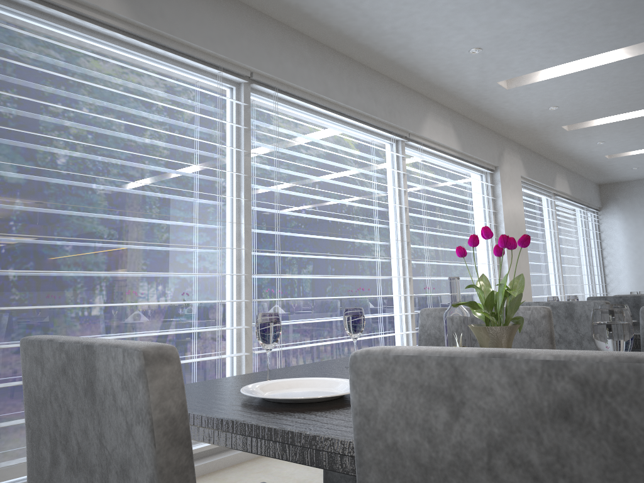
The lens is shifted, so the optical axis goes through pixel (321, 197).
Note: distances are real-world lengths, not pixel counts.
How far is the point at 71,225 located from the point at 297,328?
1.55 metres

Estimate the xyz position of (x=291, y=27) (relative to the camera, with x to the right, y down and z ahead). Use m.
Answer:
(-0.19, -1.09, 3.55)

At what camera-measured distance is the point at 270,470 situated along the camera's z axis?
8.66 feet

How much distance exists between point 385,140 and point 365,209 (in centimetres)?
66

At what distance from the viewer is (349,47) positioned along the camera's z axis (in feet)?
12.7

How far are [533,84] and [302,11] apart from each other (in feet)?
7.56

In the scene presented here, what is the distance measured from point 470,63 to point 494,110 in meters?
1.23

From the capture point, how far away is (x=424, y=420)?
42 centimetres

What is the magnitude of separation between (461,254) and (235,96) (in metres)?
2.47

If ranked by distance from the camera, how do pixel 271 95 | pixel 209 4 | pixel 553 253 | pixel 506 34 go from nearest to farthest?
pixel 209 4, pixel 271 95, pixel 506 34, pixel 553 253

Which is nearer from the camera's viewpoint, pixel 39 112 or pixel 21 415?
pixel 21 415

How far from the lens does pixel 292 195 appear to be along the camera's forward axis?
141 inches

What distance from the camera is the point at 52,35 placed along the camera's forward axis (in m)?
2.49

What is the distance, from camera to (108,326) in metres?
2.51

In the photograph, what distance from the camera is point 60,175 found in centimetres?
243

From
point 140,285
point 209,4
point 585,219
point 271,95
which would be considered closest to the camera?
point 140,285

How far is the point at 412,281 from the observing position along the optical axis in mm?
4432

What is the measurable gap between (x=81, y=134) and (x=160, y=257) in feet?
2.28

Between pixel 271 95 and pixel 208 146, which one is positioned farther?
pixel 271 95

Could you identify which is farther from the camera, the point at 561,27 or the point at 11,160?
the point at 561,27

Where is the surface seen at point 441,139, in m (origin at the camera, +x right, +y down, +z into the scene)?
(1.07, -0.52, 4.97)

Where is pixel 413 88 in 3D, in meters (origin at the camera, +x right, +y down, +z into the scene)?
(0.77, -0.91, 4.68)

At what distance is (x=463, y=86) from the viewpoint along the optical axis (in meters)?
4.65
